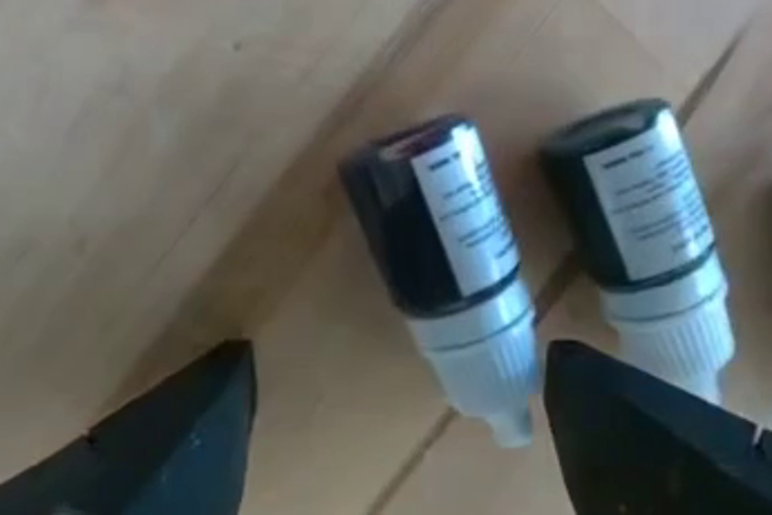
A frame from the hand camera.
Input: If a robot used the white cap near x=475, y=341's position as its estimate of where the bottle near x=614, y=157 is, which way would that estimate be off in the image, right or left?
Output: left
Input: Is the list [the white cap near x=475, y=341, the bottle near x=614, y=157] already sorted by image x from smallest to largest, with x growing rightward?
Output: yes
Input: If the photo is cropped starting at the lower edge, would the white cap near x=475, y=341 be removed before the bottle near x=614, y=157?
Output: yes
Input: If this photo were turned upside down, which would then appear lower in it: the white cap near x=475, y=341 or the bottle near x=614, y=157?
Output: the bottle
